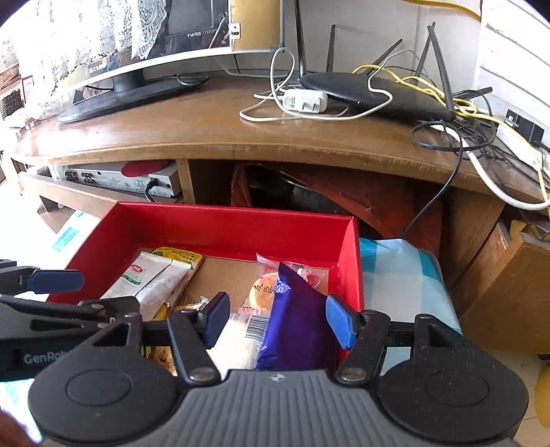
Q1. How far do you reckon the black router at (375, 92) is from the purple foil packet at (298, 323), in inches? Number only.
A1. 12.2

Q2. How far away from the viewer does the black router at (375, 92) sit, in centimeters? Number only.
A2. 29.3

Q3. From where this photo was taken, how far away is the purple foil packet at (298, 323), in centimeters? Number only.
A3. 19.0

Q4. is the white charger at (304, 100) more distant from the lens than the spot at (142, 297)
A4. Yep.

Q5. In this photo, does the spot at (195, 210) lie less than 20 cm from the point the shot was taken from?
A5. Nope.

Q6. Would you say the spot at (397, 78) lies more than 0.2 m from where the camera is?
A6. Yep.

